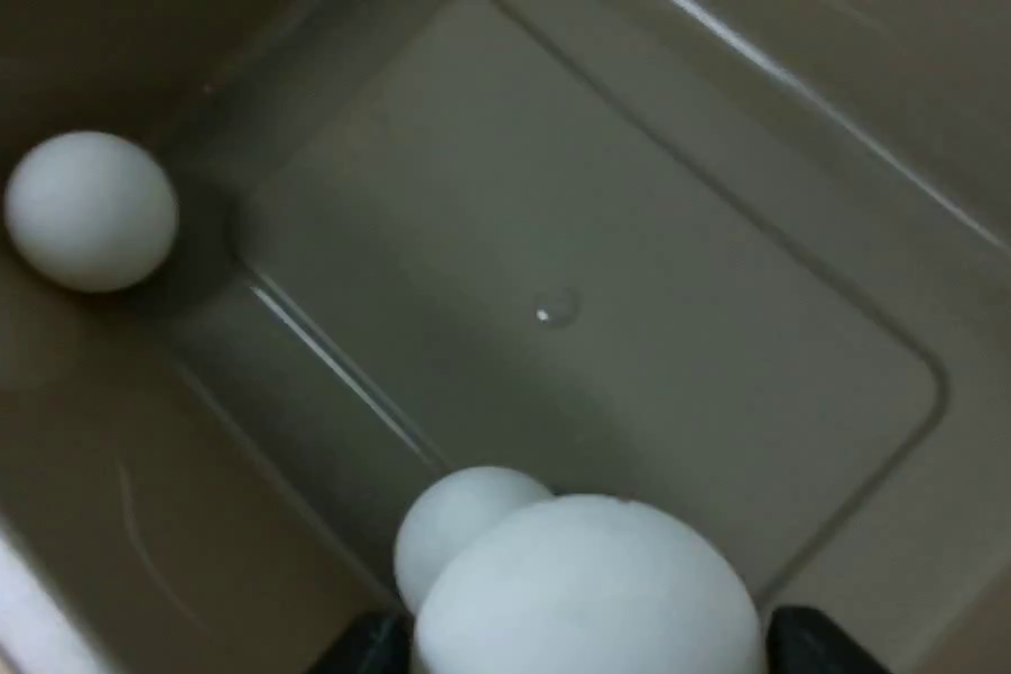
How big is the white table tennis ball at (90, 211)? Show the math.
Physical span ≈ 3.9 cm
Opposite edges: (35, 268), (148, 154)
Apparent span = √((148 - 35)² + (268 - 154)²) = 161 px
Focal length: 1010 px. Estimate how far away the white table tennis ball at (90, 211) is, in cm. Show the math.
Depth = focal length × physical span / apparent span = 1010 × 3.9 / 161 = 24.5 cm
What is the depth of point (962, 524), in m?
0.23
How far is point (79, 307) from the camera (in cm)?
25.3
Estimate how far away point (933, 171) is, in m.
0.25
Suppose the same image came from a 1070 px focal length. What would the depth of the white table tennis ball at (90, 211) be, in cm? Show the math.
Depth = focal length × physical span / apparent span = 1070 × 3.9 / 161 = 25.9 cm
